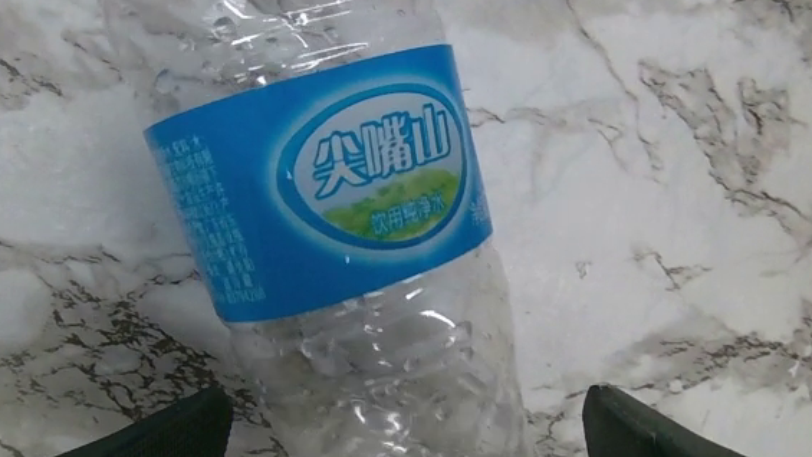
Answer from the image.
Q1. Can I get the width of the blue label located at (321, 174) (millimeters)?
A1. 38 mm

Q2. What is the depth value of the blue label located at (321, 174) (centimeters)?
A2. 10.6 cm

